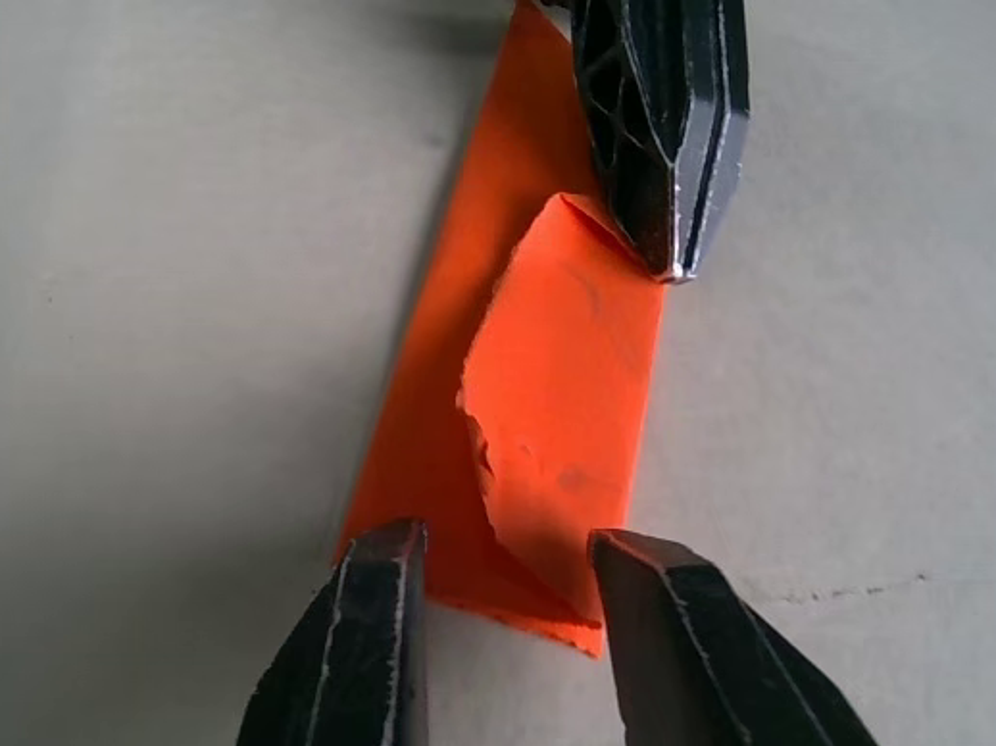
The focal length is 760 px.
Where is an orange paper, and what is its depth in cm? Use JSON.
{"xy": [504, 443], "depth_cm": 11.5}
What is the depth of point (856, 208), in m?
0.176
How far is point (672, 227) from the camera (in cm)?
13.8
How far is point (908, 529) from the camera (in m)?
0.136
